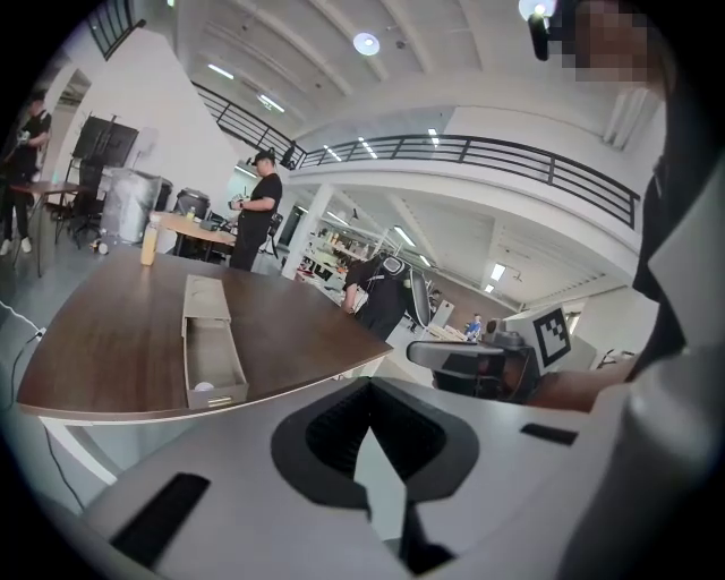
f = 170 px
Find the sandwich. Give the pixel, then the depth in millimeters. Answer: I can't spot any sandwich.
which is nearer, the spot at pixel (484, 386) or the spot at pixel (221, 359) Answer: the spot at pixel (484, 386)
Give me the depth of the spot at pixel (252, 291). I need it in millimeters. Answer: 695 millimetres
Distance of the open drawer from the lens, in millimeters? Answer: 297 millimetres
